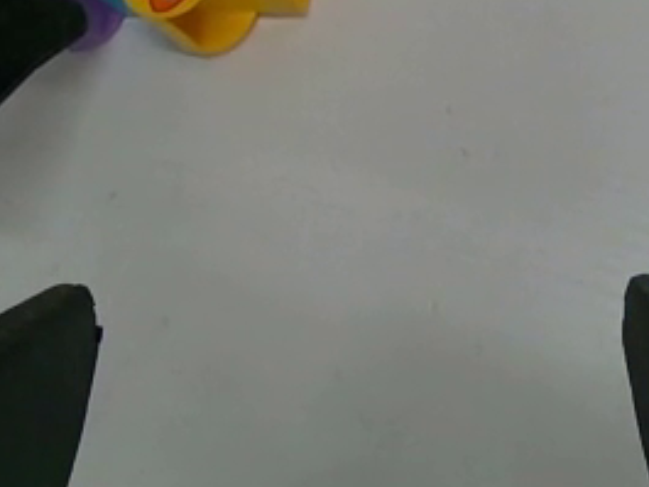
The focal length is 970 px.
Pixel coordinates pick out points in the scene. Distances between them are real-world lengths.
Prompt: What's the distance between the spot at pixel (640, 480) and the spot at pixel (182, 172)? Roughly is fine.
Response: About 7 in, straight-line.

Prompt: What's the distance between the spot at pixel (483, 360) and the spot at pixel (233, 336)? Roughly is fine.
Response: About 3 in, straight-line.

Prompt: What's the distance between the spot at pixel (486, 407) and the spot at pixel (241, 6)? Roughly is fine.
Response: About 6 in, straight-line.

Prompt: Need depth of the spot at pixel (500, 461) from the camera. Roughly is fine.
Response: 12 in.

